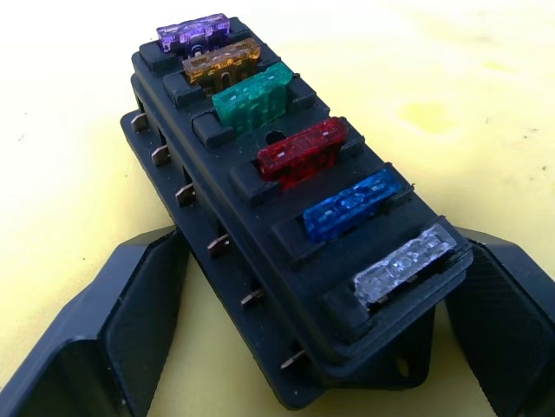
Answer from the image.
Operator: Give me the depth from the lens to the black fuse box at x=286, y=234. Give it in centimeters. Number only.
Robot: 6.6
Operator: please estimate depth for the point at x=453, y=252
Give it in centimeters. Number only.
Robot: 6.6
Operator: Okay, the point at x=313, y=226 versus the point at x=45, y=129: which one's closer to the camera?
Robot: point at x=313, y=226
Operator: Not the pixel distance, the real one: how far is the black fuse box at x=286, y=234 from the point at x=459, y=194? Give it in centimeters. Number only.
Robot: 7.6
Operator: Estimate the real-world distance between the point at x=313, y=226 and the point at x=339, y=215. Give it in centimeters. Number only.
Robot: 0.6
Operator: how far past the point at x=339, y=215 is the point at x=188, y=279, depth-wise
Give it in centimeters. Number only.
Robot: 2.7
